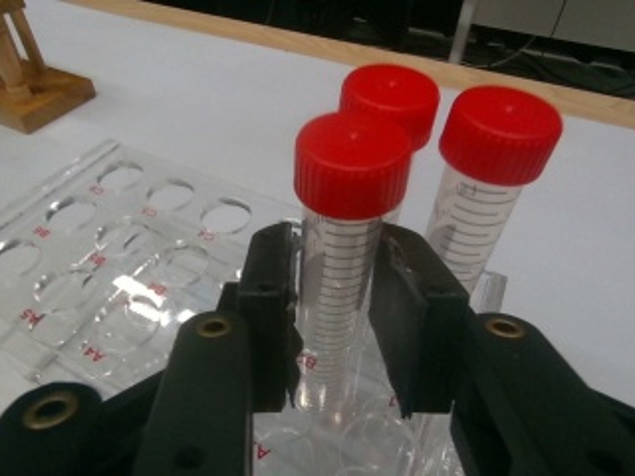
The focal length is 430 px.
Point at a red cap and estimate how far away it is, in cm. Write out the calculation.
Pixel: (503, 127)
Endpoints: (448, 116), (549, 154)
Span in the image = sqrt((549 - 448)**2 + (154 - 116)**2) = 108 px
Real span ~ 1.9 cm
Distance from the camera = focal length * real span / span in the image = 430 * 1.9 / 108 = 7.6 cm
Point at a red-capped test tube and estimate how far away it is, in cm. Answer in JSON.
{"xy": [354, 145], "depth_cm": 6.2}
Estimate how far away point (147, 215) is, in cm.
14.6
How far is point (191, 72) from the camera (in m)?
0.381
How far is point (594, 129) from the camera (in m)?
0.311
